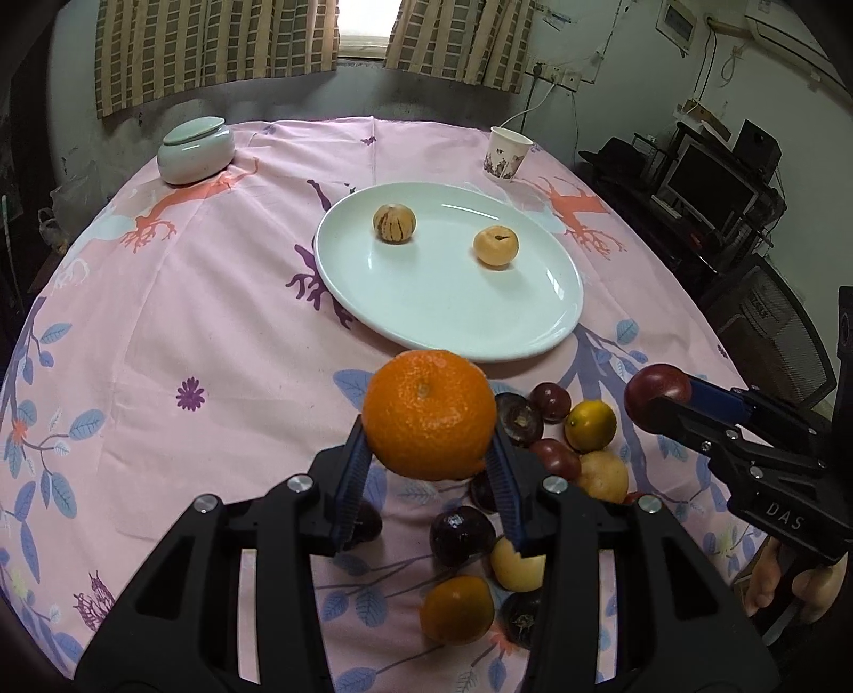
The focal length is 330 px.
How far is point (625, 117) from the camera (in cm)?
102.5
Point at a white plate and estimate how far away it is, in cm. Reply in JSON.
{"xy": [453, 315], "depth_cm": 27.4}
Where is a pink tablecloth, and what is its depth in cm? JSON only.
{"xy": [224, 298], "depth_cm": 24.6}
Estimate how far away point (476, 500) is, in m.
0.17
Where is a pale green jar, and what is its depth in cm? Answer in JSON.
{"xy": [195, 151], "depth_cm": 33.5}
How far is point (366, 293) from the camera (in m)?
0.27
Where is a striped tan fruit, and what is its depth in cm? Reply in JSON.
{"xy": [394, 224], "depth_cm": 30.1}
